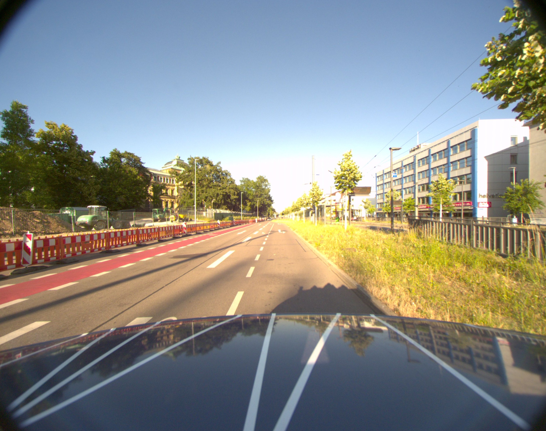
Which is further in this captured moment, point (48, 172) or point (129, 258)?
point (48, 172)

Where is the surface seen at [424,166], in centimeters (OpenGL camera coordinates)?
(3792, 1275, -4828)

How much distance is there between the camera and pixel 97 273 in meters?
6.46

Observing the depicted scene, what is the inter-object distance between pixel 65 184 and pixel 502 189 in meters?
79.2

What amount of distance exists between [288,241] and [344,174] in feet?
18.0

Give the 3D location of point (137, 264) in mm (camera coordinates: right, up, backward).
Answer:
(-5377, -1845, -7559)

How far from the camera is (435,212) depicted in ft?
149

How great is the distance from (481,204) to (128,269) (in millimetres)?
52509

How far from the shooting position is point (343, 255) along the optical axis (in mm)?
6852

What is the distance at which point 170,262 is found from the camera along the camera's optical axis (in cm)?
754

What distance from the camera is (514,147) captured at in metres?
35.4

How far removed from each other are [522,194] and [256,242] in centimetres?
3758

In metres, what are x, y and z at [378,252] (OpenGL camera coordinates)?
(3.96, -1.32, -7.29)

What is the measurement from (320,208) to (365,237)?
52.4 ft

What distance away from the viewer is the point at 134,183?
134 ft

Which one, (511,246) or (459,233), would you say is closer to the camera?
(511,246)

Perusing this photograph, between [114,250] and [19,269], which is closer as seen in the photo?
[19,269]

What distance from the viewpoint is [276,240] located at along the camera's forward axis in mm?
13238

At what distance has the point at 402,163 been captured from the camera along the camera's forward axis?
57.1 metres

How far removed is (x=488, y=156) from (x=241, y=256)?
168 feet

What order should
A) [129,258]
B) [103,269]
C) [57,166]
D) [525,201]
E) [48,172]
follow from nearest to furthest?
[103,269]
[129,258]
[525,201]
[48,172]
[57,166]

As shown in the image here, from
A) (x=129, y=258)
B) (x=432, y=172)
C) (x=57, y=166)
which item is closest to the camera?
(x=129, y=258)

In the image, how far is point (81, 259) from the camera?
888 centimetres
